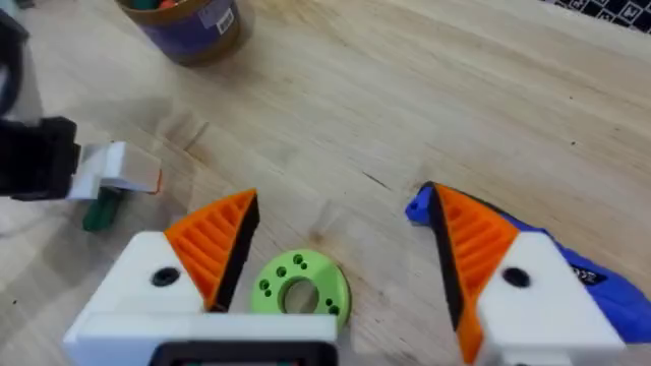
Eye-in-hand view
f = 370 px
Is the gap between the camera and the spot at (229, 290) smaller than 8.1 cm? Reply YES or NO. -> NO
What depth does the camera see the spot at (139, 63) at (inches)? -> The spot at (139, 63) sits about 20.5 in away.
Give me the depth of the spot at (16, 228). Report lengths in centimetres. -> Estimated at 43.3 cm.
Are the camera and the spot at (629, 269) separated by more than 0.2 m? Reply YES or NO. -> YES
